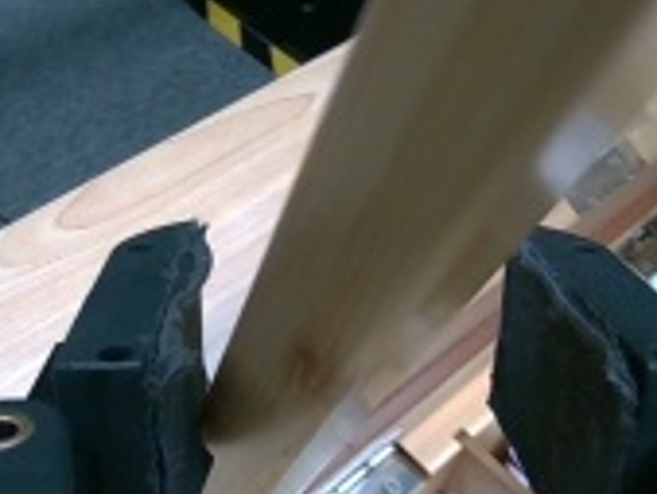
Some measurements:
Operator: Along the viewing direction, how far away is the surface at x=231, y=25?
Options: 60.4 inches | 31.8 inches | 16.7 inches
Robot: 60.4 inches
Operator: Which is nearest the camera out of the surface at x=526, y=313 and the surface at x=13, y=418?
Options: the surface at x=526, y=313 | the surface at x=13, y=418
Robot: the surface at x=13, y=418
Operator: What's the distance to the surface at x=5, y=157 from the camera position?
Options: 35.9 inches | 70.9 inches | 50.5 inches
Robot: 50.5 inches
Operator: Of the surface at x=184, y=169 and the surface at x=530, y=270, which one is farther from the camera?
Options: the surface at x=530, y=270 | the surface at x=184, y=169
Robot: the surface at x=184, y=169
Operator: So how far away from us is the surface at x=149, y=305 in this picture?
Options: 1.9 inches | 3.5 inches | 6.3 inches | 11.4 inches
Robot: 3.5 inches
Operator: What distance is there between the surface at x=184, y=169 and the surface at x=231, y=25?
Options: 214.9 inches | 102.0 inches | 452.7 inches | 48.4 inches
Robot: 48.4 inches
